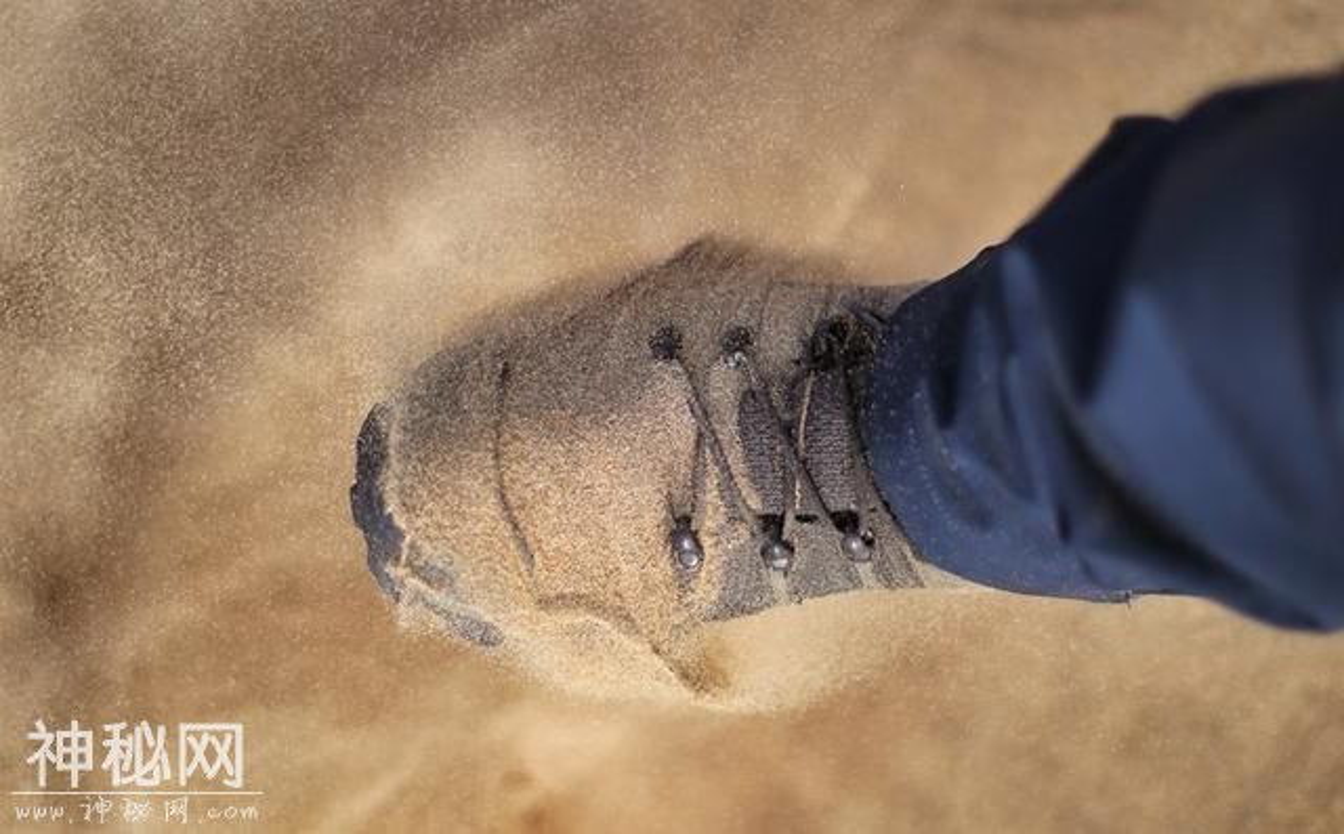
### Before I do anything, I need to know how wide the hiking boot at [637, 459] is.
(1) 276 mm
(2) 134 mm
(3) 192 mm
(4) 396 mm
2

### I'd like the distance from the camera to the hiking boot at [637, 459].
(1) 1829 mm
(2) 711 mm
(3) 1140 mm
2

